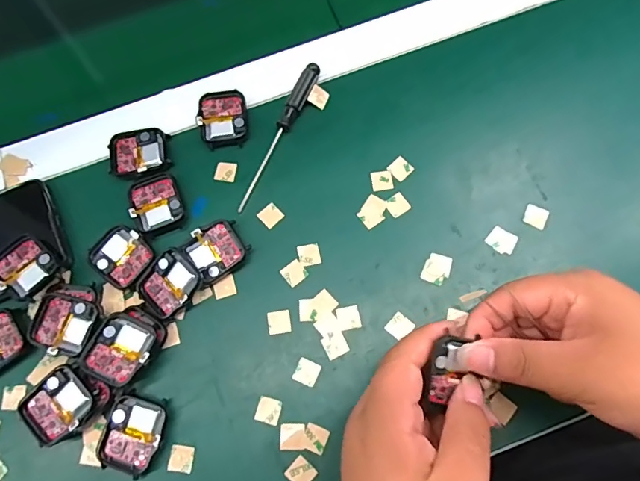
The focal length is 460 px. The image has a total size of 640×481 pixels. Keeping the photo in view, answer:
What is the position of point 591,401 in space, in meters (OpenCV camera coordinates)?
(0.136, 0.080, 0.229)

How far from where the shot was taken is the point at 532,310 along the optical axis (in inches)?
10.10

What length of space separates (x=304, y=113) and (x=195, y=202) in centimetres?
11.1

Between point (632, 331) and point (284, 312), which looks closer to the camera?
point (632, 331)

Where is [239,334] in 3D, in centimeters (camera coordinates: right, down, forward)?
(-5.6, 6.6, 31.8)

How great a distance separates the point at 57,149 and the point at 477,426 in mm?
362

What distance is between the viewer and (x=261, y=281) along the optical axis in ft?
1.07

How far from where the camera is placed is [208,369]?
0.31 metres

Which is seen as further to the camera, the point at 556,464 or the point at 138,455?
the point at 556,464

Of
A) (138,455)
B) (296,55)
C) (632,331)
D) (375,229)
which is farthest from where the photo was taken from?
(296,55)

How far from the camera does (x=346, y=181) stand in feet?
1.15

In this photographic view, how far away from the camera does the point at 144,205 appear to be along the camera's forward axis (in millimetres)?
341

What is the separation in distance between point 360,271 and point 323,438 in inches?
4.46

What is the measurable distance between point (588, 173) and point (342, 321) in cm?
21.5

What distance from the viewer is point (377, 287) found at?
0.32 m

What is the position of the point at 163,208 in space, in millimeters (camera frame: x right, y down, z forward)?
(-116, -24, 342)

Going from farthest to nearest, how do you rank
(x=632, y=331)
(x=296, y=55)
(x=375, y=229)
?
(x=296, y=55) > (x=375, y=229) > (x=632, y=331)

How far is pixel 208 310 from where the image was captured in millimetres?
325

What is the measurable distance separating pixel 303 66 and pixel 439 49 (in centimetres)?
11.3

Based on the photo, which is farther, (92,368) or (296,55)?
(296,55)

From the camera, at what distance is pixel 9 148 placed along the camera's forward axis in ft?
1.21

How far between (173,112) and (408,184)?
0.19 meters

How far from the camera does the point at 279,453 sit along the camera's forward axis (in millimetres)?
294
